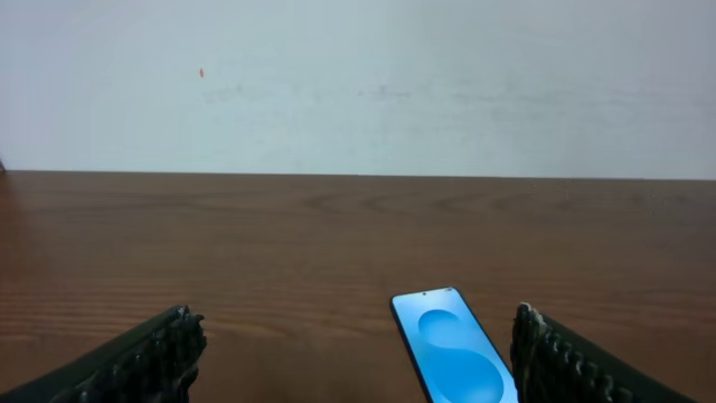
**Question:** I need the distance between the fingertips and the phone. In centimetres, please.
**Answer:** around 24.4 centimetres

